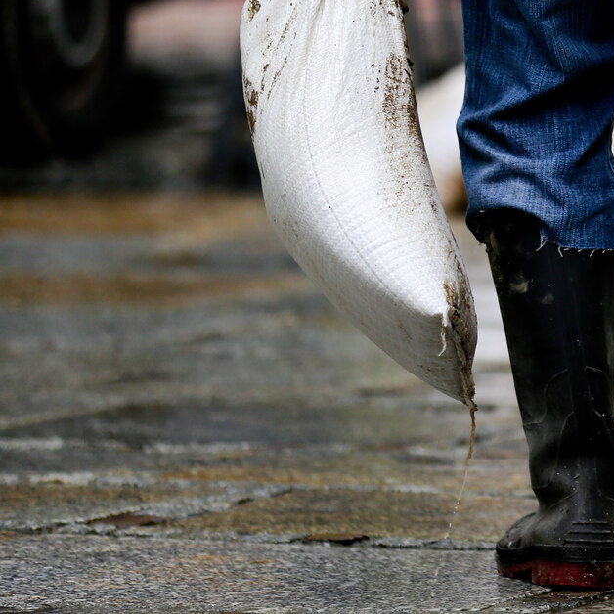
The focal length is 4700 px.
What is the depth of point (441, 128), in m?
12.719
